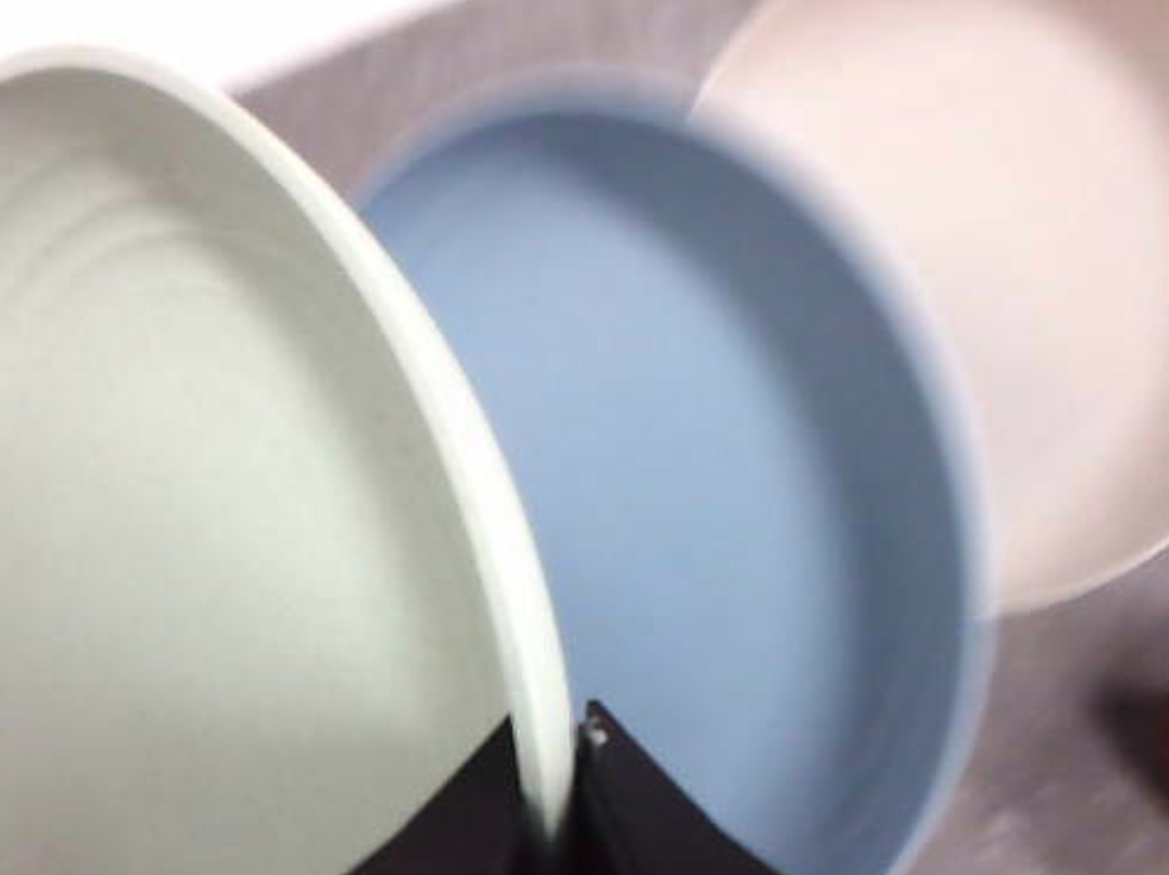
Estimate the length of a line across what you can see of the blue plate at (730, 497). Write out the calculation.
True size ~ 17.2 cm
Edge pixels: (556, 93), (895, 871)
Apparent size = sqrt((895 - 556)**2 + (871 - 93)**2) = 849 px
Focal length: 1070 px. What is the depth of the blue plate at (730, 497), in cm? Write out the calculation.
Depth = focal length * true size / apparent size = 1070 * 17.2 / 849 = 21.7 cm
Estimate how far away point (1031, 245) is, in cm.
32.5
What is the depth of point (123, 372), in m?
0.18
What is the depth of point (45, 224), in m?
0.18
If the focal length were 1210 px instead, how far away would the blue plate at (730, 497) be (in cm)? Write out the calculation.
Depth = focal length * true size / apparent size = 1210 * 17.2 / 849 = 24.5 cm
